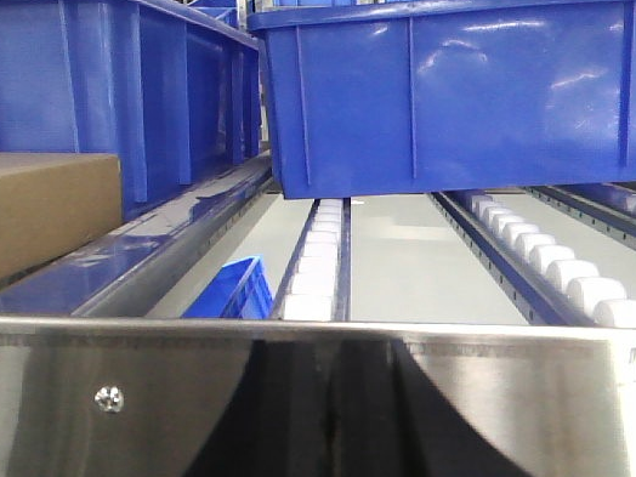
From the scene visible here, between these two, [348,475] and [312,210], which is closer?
[348,475]

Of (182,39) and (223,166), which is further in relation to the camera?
(223,166)

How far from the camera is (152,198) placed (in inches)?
18.14

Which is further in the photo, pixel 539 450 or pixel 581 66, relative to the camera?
pixel 581 66

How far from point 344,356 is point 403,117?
1.489 ft

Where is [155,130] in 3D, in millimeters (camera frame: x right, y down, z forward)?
(-124, -83, 457)

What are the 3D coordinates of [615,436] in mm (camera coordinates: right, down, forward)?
(87, 58, 178)

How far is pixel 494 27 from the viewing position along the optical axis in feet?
1.68

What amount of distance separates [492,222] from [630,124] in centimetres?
16.6

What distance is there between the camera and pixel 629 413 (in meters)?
0.18

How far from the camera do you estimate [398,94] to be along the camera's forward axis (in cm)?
52.7

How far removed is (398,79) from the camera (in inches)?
20.61

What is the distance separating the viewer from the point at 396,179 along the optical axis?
1.810 ft

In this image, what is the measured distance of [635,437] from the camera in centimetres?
17.8

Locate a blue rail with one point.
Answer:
(141, 249)

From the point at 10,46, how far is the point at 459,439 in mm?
425

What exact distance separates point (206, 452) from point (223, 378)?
0.11m

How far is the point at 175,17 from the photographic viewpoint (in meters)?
0.49
